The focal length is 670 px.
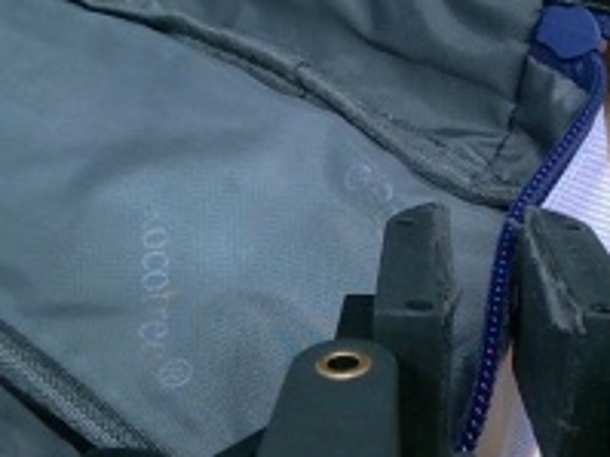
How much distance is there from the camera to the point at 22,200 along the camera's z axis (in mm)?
163

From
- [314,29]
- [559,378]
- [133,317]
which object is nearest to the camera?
[559,378]

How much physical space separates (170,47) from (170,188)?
2.09 inches

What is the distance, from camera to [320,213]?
0.145 m

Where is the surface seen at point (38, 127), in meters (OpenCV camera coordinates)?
(-0.065, -0.025, 0.180)

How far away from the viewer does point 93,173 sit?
0.166 m

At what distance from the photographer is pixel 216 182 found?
0.515ft

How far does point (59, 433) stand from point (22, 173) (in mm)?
74

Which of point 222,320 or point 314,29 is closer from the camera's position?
point 222,320

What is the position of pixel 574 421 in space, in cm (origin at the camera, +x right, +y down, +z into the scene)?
(3.1, 2.2, 7.2)

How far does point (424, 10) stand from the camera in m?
0.166

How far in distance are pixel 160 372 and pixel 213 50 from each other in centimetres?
9.9

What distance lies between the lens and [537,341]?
82 millimetres

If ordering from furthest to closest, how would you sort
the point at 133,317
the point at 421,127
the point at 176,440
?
1. the point at 421,127
2. the point at 133,317
3. the point at 176,440

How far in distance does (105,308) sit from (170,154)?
4.6 centimetres

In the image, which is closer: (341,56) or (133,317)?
(133,317)

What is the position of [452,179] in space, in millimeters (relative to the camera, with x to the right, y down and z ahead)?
(33, -11, 146)

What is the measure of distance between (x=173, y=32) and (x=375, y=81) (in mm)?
62

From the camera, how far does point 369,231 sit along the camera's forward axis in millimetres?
140

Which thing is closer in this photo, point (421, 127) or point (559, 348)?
point (559, 348)

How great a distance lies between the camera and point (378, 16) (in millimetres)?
173

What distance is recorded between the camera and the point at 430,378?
0.074 metres

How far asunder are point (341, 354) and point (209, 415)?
5.0 cm
